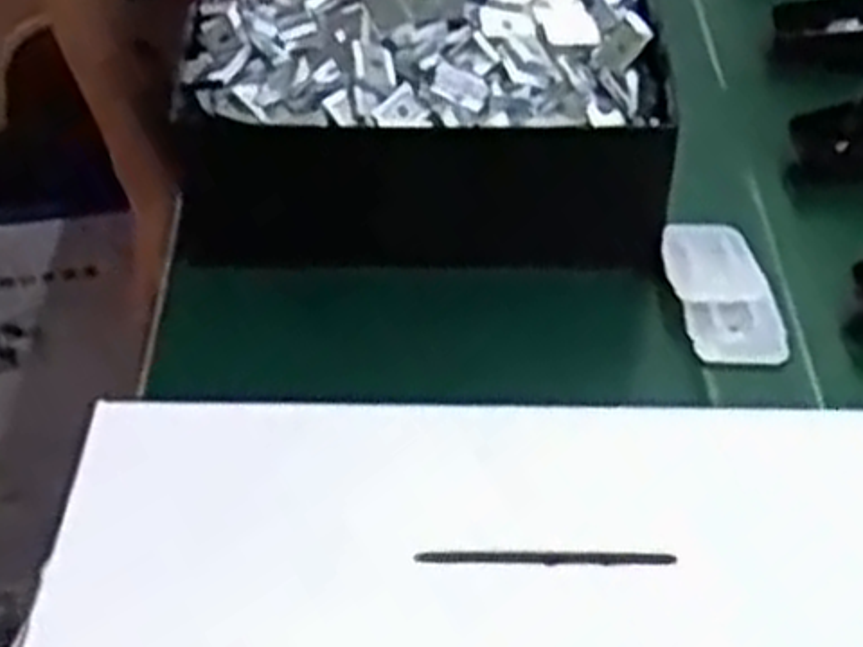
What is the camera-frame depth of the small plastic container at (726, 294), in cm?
68.4
